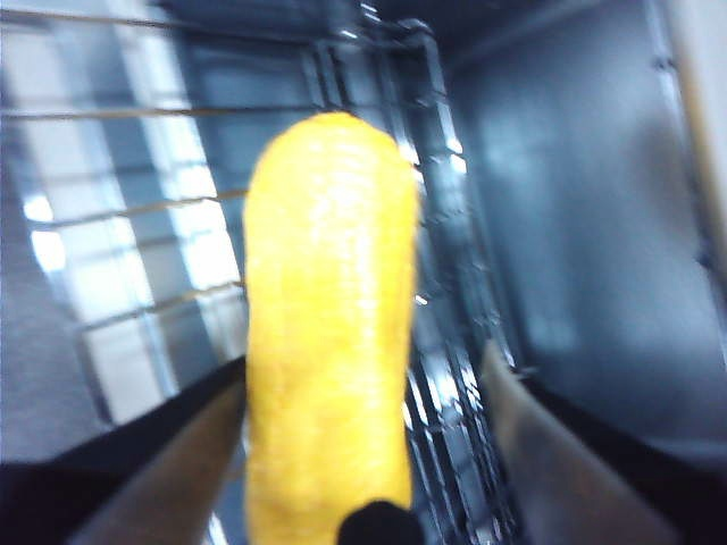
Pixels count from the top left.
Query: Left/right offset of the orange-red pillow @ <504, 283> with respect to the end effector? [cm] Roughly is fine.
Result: No orange-red pillow visible
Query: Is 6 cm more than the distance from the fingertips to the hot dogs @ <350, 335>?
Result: No hot dogs in this image
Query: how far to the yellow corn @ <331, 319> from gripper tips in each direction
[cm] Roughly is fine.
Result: 1 left, 2 up, 1 back
